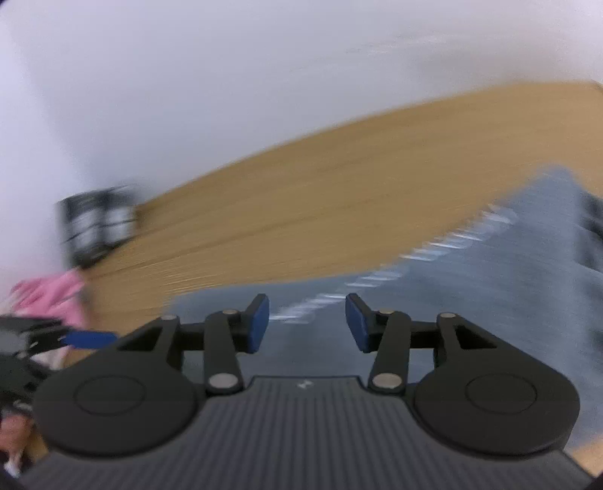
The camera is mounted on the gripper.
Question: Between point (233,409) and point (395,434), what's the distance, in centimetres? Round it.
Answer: 3cm

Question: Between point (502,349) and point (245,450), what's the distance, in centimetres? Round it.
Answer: 7cm

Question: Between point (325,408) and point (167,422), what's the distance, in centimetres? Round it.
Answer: 3cm

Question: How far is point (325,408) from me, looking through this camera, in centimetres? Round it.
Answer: 5cm

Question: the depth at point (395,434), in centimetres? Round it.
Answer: 4cm

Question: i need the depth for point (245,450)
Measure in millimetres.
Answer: 41mm

